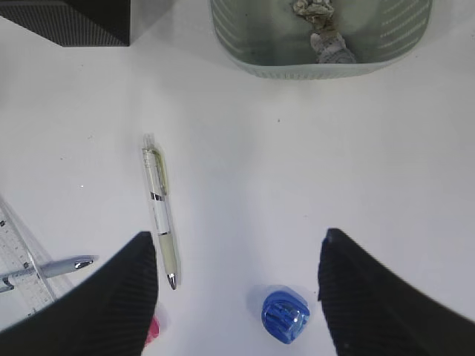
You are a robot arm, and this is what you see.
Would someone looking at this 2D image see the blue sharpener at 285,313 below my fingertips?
Yes.
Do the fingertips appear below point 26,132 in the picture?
Yes.
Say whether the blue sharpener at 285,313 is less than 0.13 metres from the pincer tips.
No.
